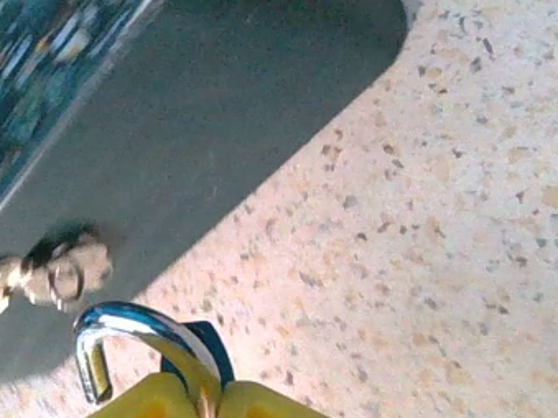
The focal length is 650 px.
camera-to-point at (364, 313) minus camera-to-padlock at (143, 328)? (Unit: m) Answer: ~0.052 m
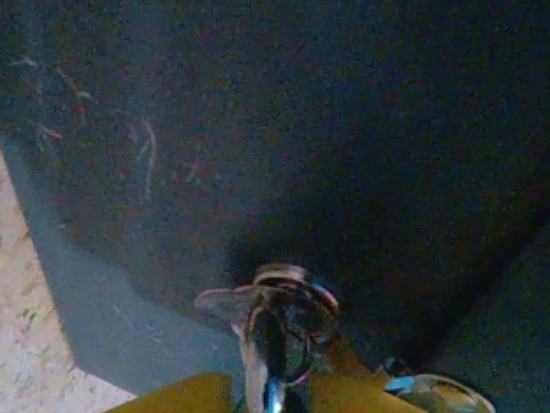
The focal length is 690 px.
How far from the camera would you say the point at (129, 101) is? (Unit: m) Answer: ~0.069 m
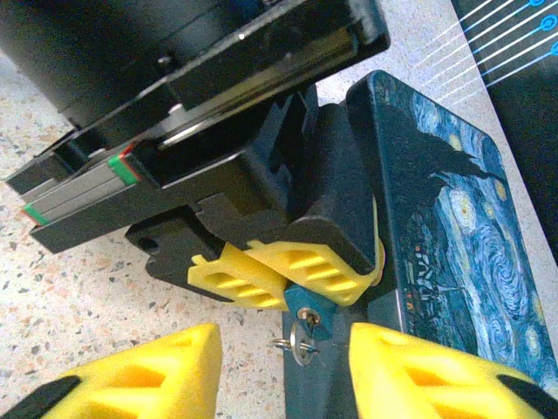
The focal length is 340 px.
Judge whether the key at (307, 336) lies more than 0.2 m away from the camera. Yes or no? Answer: no
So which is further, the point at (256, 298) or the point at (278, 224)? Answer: the point at (256, 298)
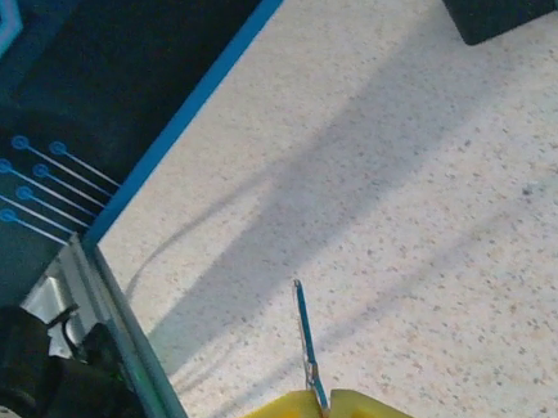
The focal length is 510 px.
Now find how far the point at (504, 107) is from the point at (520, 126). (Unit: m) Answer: ~0.023 m
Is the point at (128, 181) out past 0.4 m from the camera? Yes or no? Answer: yes
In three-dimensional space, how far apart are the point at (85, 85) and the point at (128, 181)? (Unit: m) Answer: ~0.138 m
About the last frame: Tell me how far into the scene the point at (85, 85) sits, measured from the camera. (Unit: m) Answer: ~0.671 m
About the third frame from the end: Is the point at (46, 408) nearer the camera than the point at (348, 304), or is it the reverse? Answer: the point at (348, 304)
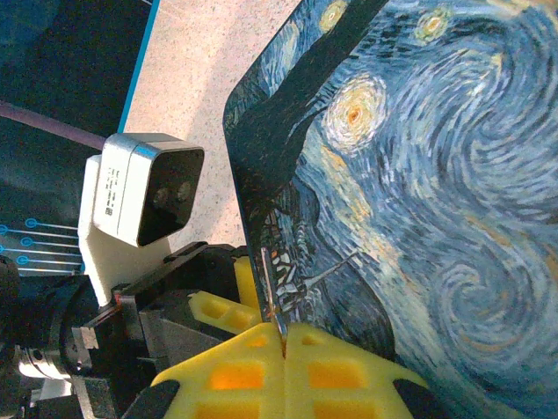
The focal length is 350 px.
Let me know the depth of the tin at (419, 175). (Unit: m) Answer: ~0.084 m
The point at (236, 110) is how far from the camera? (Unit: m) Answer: ~0.142 m
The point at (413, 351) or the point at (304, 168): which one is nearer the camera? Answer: the point at (413, 351)
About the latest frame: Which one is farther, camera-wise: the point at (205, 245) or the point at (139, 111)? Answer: the point at (139, 111)
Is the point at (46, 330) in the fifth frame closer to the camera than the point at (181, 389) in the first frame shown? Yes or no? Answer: no
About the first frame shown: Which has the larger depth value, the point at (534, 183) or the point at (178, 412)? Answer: the point at (534, 183)
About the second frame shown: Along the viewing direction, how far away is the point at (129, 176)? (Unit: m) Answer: ~0.081 m
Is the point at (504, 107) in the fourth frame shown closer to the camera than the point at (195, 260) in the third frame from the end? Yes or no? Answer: no
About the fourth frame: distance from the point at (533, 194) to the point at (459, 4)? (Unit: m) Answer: ~0.161 m
